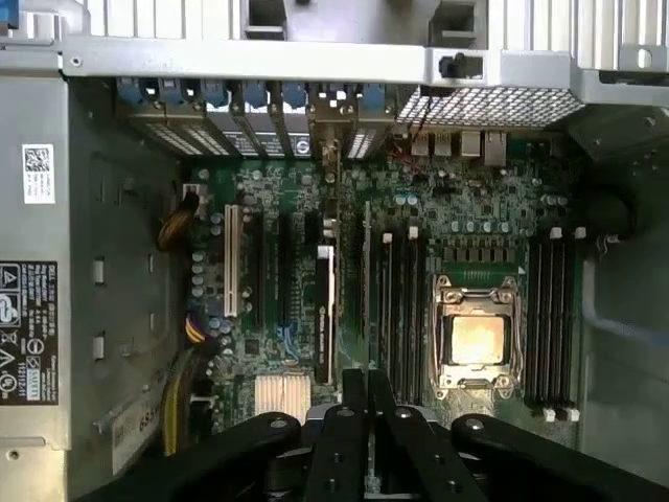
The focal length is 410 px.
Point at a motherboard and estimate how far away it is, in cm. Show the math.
Position in the image: (395, 264)
Edges: (188, 286), (579, 291)
Span in pixels = sqrt((579 - 188)^2 + (291 - 286)^2) = 391 px
True span ≈ 32.2 cm
Depth = focal length * true span / span in pixels = 410 * 32.2 / 391 = 33.8 cm
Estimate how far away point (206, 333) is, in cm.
32.3
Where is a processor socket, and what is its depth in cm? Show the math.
Position in the image: (477, 355)
Edges: (476, 289), (476, 387)
Span in pixels = 387 - 289 = 98 px
True span ≈ 8.1 cm
Depth = focal length * true span / span in pixels = 410 * 8.1 / 98 = 33.9 cm
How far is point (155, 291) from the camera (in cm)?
28.0
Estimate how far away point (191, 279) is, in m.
0.33
